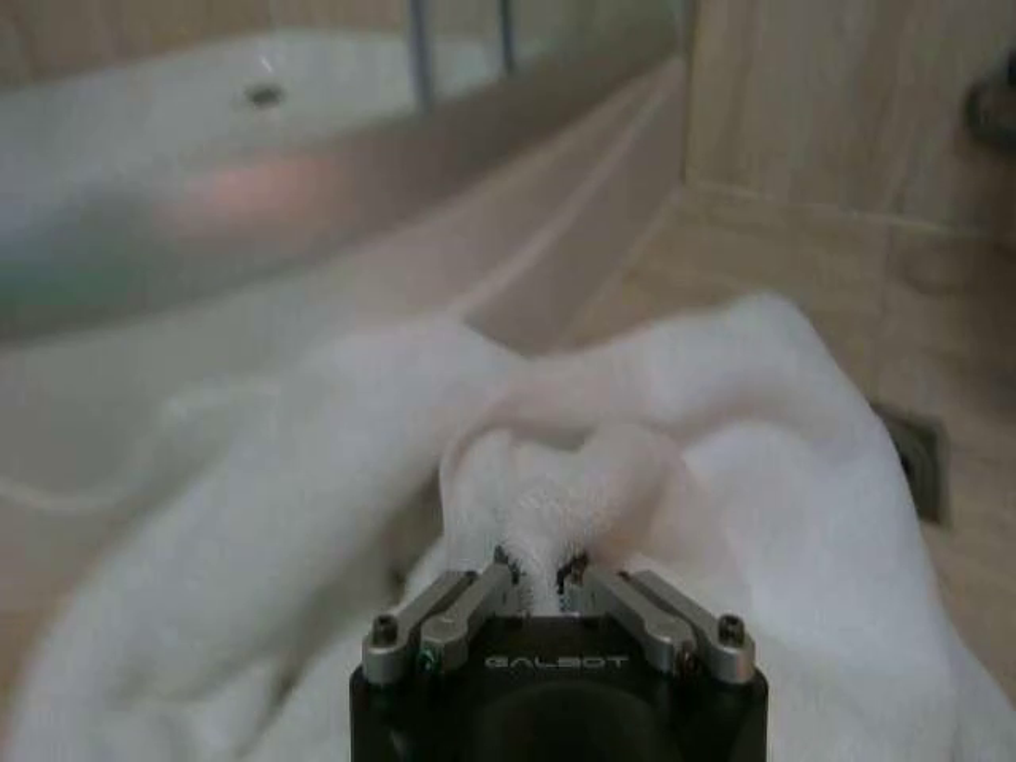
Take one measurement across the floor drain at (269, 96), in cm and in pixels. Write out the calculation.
Actual size ~ 7.0 cm
Edges: (245, 96), (284, 96)
Size in pixels = 284 - 245 = 39 px
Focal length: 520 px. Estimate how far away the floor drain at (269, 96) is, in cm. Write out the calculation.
Depth = focal length * actual size / size in pixels = 520 * 7.0 / 39 = 93.3 cm
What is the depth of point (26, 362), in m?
0.326
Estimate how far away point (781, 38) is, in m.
0.668
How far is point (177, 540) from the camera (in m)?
0.254
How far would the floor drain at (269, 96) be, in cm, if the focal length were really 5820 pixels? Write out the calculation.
Depth = focal length * actual size / size in pixels = 5820 * 7.0 / 39 = 1044.6 cm
